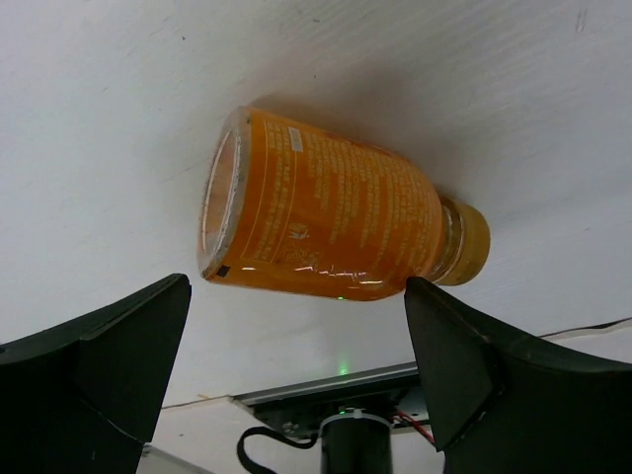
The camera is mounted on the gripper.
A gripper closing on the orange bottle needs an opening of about 0.061 m.
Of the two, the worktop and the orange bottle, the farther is the worktop.
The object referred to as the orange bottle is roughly 0.126 m long.
